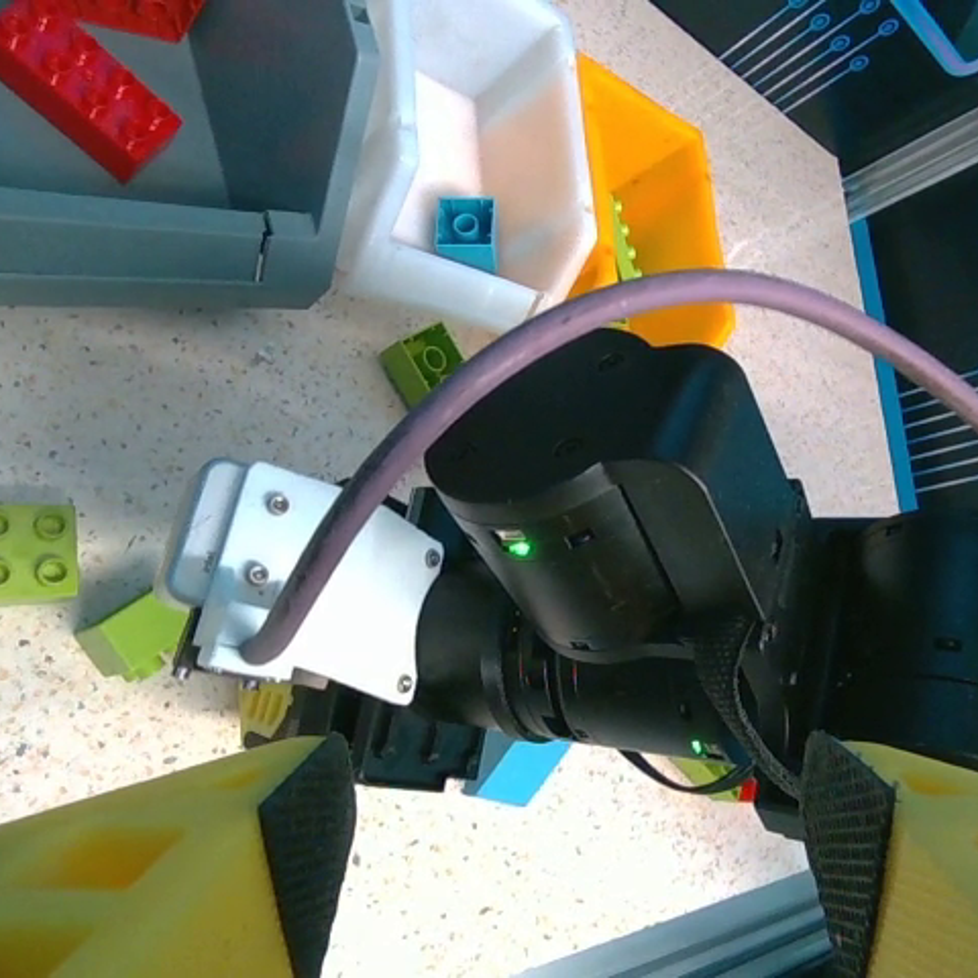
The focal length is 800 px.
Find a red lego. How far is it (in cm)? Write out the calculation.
Pixel: (31, 45)
Edge pixels: (46, 114), (104, 52)
Span in pixels = sqrt((104 - 46)^2 + (114 - 52)^2) = 85 px
Physical span ≈ 3.4 cm
Depth = focal length * physical span / span in pixels = 800 * 3.4 / 85 = 32.0 cm
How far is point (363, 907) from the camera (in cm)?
32.7
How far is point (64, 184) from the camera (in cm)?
30.9
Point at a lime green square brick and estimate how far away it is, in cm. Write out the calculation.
Pixel: (19, 551)
Edge pixels: (17, 506), (17, 604)
Span in pixels = 604 - 506 = 98 px
Physical span ≈ 3.2 cm
Depth = focal length * physical span / span in pixels = 800 * 3.2 / 98 = 26.1 cm
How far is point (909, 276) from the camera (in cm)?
89.9
